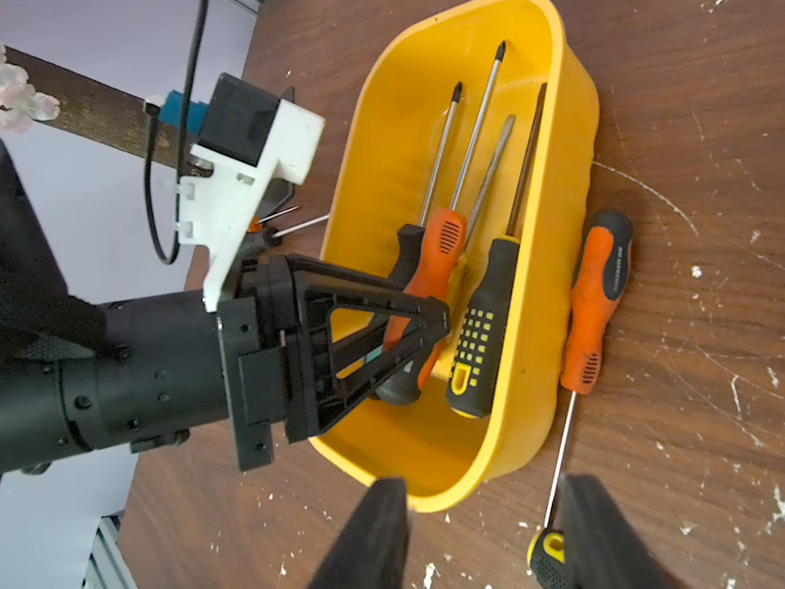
Taken left-right from the claw, the yellow flat-blade screwdriver @ [476, 362] is located 0.006 meters to the right.
The lateral shift required before the jaws line up with the orange-and-black screwdriver @ [605, 263] is 0.067 meters to the right.
